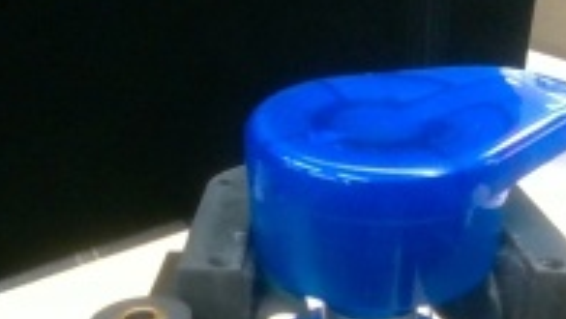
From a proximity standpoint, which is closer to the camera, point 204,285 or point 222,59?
point 204,285

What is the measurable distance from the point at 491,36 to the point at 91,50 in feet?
2.968

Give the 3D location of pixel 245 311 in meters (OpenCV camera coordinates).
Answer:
(-0.005, 0.019, 0.078)

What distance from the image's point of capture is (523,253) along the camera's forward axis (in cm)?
7.9

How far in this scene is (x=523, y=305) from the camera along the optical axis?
7.8 centimetres

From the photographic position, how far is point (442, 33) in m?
1.555

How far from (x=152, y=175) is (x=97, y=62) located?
0.266m

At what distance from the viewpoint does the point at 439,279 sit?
77 millimetres

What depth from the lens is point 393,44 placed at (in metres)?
1.591

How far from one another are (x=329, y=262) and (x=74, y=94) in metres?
1.164

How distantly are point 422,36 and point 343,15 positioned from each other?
0.683 ft

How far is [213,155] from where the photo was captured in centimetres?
141.1

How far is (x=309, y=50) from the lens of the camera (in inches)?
58.08

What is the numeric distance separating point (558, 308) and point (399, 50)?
5.196 ft

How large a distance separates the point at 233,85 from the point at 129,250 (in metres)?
0.872

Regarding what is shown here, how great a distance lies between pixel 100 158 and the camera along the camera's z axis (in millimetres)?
1236

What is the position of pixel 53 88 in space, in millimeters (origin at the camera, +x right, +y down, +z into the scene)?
(-408, -127, 1136)

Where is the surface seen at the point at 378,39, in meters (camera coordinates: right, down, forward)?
(0.238, -0.297, 1.560)

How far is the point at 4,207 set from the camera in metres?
1.132
